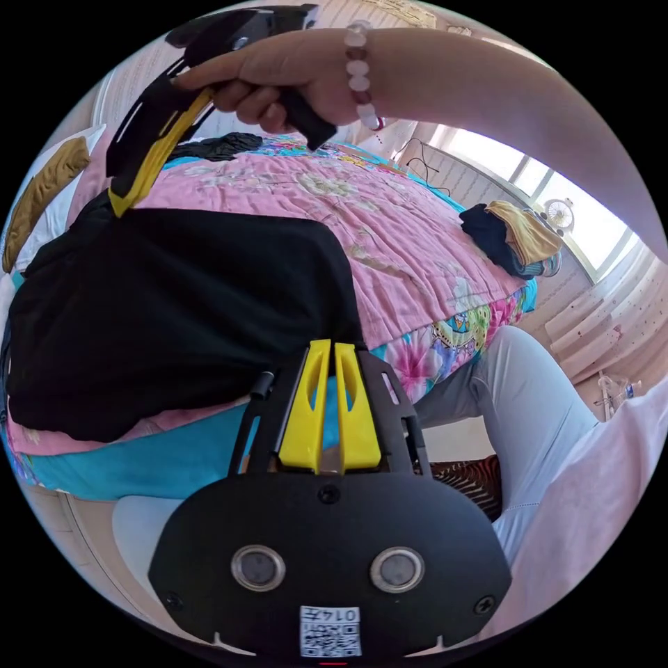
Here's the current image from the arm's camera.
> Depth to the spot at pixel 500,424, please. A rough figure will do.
About 278 mm.
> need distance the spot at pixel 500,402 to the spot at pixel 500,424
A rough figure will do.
About 46 mm.
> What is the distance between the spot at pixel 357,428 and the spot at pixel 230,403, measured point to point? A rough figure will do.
About 134 mm.
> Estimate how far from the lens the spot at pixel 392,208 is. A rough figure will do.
About 431 mm.
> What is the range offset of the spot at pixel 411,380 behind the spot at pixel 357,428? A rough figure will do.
About 196 mm.
